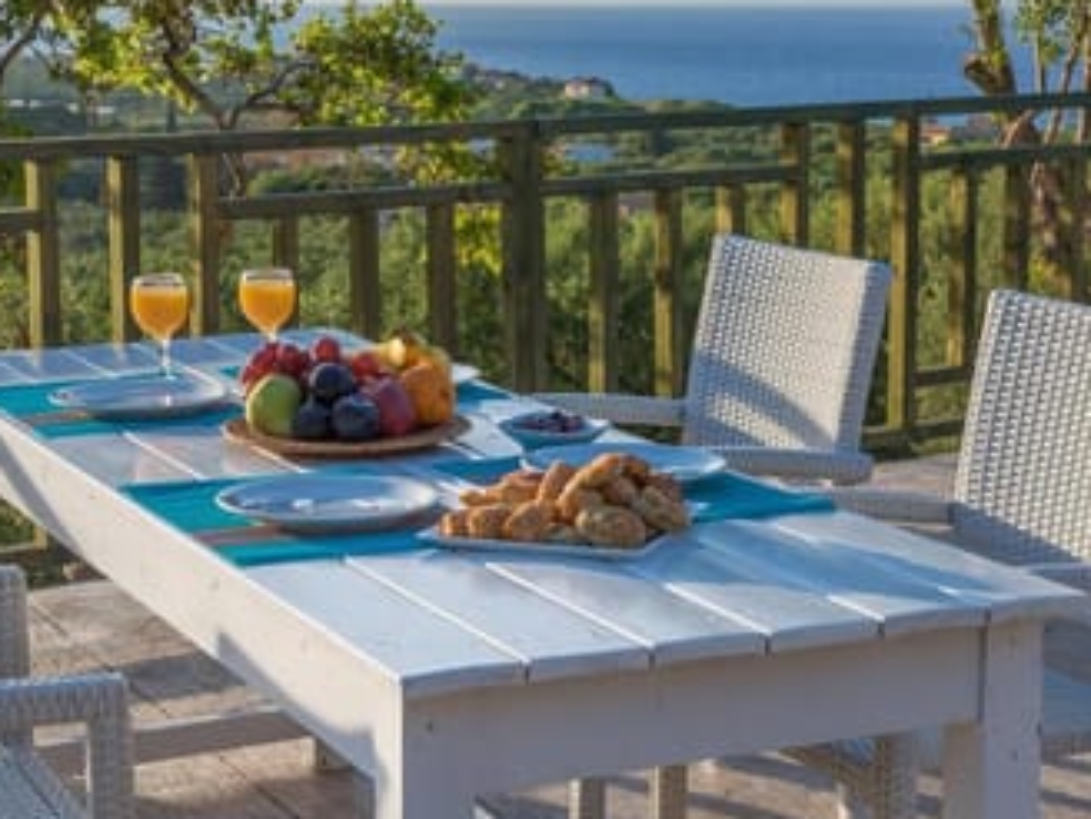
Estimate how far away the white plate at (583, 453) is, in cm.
280.7
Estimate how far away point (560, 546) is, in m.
2.400
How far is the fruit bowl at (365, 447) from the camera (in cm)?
290.4
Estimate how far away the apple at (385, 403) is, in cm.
295.5
